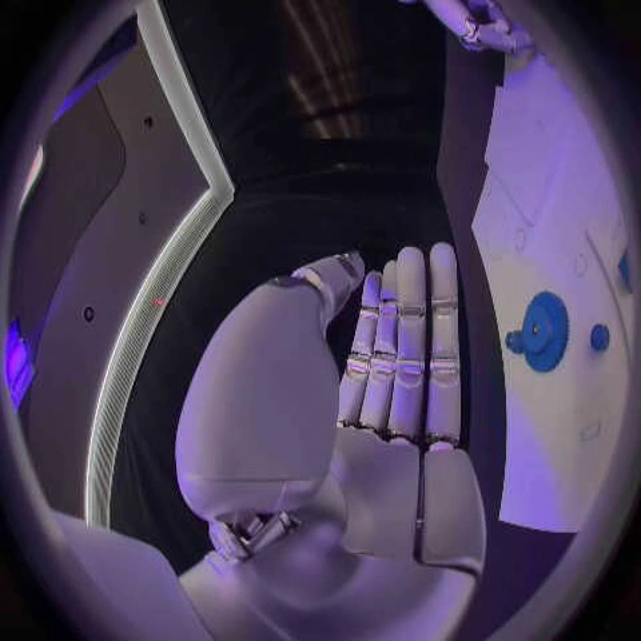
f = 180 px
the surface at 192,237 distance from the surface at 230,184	48.0 centimeters
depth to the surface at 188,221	107.2 centimeters
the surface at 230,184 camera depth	125.6 centimeters
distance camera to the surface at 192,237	112.9 centimeters
